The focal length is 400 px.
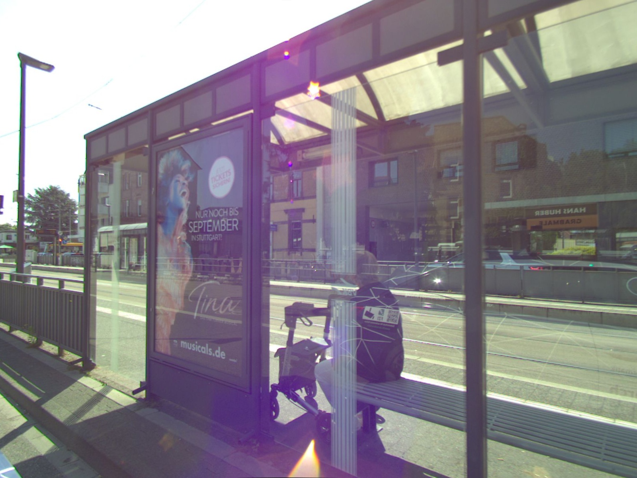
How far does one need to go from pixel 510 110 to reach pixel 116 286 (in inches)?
756

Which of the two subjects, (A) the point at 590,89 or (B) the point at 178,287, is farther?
(B) the point at 178,287

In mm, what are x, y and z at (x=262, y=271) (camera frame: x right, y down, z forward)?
(-2670, 1452, 18458)

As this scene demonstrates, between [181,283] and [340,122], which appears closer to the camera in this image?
[340,122]

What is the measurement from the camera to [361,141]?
2.18 m

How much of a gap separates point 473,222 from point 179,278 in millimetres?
18709

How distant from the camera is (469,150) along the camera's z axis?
1.83 metres

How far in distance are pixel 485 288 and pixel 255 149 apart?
11.3 metres

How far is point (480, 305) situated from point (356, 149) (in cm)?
932

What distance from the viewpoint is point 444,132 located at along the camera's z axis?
3722 mm

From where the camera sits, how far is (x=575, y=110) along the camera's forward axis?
10.1 ft

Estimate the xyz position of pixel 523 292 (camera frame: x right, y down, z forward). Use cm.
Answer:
(582, 148, 1185)

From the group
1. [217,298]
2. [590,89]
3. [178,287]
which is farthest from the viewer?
[178,287]

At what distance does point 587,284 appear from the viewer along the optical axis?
10982 mm

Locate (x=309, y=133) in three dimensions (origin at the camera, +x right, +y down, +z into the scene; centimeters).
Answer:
(-6, -61, 236)

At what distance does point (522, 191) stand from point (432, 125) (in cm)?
1926

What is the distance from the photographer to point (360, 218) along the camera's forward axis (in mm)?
2238

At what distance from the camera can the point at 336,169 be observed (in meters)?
2.28

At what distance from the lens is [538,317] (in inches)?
379

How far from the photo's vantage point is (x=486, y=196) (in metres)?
1.85

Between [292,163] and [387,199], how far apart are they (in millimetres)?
646

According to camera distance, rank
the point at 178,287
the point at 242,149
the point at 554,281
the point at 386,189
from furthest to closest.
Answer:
the point at 178,287 > the point at 554,281 > the point at 242,149 > the point at 386,189

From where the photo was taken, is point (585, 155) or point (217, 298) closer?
point (217, 298)
